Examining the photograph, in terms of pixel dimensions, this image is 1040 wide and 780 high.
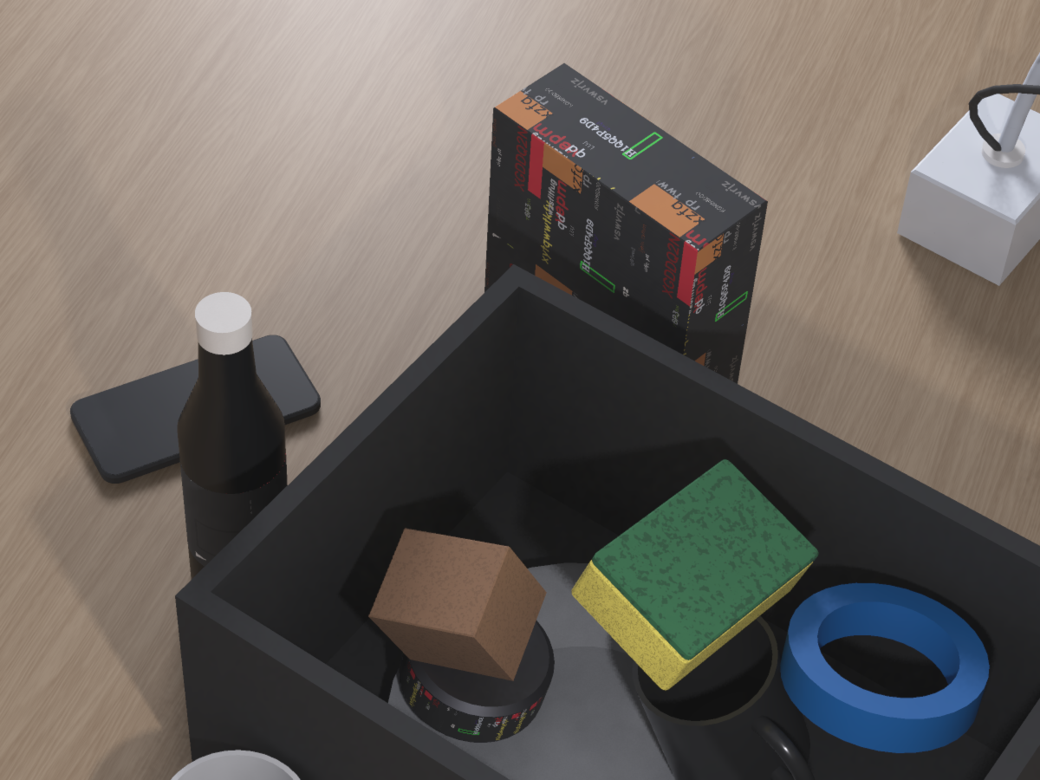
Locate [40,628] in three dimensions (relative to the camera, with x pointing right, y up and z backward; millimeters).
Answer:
(-283, -141, -1438)

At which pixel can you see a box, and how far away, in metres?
(623, 217), 1.428 metres

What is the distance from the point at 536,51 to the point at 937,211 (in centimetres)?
33.5

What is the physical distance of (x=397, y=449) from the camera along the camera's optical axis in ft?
4.485

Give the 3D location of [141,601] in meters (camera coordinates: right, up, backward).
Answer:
(-0.225, -0.126, -1.454)

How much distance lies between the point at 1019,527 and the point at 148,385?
55.7 cm

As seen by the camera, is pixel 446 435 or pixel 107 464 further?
pixel 107 464

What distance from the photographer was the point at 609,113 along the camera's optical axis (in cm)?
146.6

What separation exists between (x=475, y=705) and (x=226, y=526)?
0.575ft

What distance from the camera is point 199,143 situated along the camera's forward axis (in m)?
1.721

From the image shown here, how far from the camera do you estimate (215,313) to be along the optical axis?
1.297m

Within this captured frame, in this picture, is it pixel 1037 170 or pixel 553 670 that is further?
pixel 1037 170

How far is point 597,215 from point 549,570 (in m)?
0.213

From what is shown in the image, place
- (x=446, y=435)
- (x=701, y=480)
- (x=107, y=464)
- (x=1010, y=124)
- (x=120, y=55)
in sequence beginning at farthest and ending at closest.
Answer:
1. (x=120, y=55)
2. (x=1010, y=124)
3. (x=107, y=464)
4. (x=446, y=435)
5. (x=701, y=480)

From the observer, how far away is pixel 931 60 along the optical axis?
181.5cm

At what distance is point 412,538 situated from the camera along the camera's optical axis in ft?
4.381

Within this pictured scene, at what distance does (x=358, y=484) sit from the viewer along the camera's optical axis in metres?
1.345

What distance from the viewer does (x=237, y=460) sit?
134.6 cm
